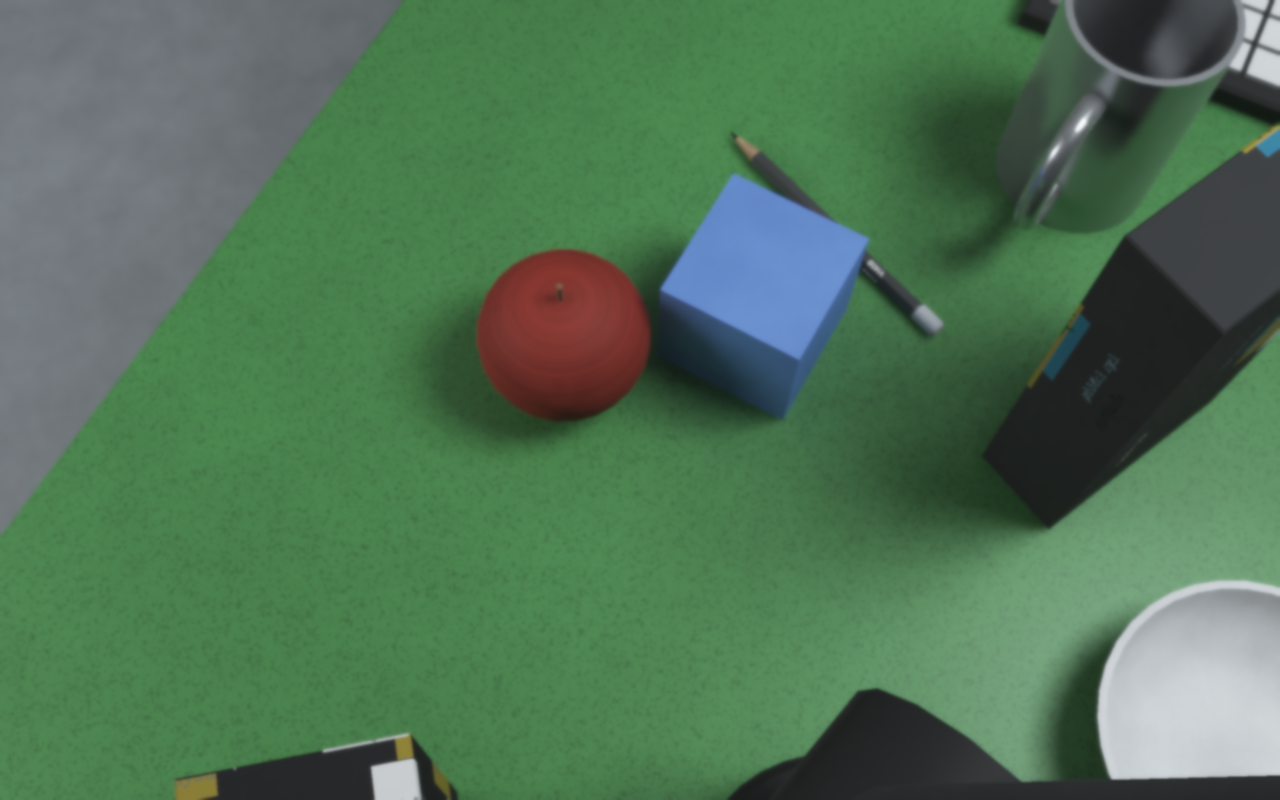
[request] Has the block at (758,295) got more than 90 centimeters of space between it and the camera? Reply YES or NO.
[reply] NO.
[request] Has the mug at (1111,106) got more than 40 centimeters of space between it and the camera? Reply YES or NO.
[reply] YES.
[request] Has the box at (1151,337) got more than 70 centimeters of space between it and the camera? Reply YES or NO.
[reply] NO.
[request] Has pixel (949,295) got more than 30 centimeters of space between it and the camera? Reply YES or NO.
[reply] YES.
[request] Has pixel (833,268) got more than 100 centimeters of space between it and the camera? Reply YES or NO.
[reply] NO.
